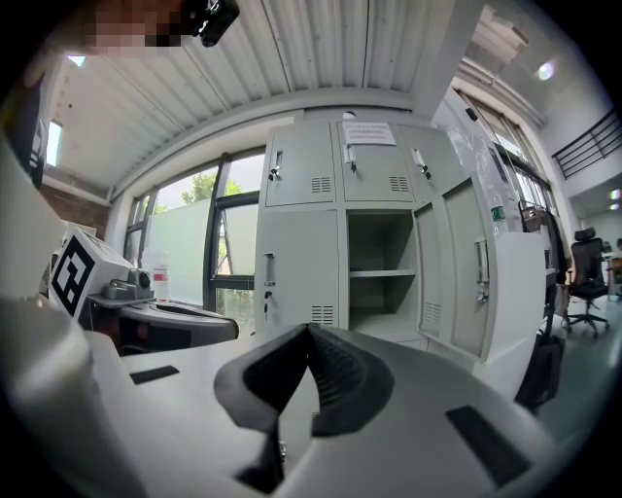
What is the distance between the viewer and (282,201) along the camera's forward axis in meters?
0.52

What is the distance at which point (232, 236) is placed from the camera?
1.43 metres

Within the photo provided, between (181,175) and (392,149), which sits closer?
(392,149)

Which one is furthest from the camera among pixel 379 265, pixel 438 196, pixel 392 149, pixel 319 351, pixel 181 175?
pixel 181 175

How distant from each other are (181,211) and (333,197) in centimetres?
213.0

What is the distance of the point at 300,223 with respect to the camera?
48.8 cm

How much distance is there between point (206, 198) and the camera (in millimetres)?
1504

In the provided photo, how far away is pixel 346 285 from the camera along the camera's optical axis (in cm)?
44.2

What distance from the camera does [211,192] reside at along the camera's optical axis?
1542 mm

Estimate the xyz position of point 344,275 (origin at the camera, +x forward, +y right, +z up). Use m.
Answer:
(0.447, 0.106, -0.078)

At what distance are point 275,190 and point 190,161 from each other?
205.5 cm

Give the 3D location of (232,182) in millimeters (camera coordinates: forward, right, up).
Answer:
(1498, -900, 794)

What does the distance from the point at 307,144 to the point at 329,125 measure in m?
0.15

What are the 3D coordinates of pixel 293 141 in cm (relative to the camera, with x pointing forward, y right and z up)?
(55.3, -7.6, 47.7)

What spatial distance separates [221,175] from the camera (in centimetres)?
143.5

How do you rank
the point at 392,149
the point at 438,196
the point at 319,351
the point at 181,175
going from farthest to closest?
the point at 181,175 > the point at 392,149 > the point at 438,196 > the point at 319,351

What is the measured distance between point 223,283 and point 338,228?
1289mm

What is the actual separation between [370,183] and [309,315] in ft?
1.64

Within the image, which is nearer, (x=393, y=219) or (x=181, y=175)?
(x=393, y=219)

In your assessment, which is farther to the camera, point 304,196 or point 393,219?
point 393,219

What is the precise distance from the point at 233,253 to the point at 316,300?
1.26 meters

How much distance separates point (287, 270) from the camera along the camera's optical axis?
0.46m

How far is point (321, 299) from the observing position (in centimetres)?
44.5
